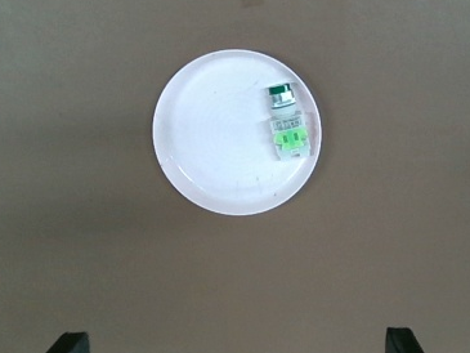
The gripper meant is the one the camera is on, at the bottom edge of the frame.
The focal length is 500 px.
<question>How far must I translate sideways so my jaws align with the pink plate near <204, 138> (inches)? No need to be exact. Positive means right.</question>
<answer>-3</answer>
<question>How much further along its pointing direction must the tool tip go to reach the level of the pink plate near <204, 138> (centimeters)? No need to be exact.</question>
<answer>41</answer>
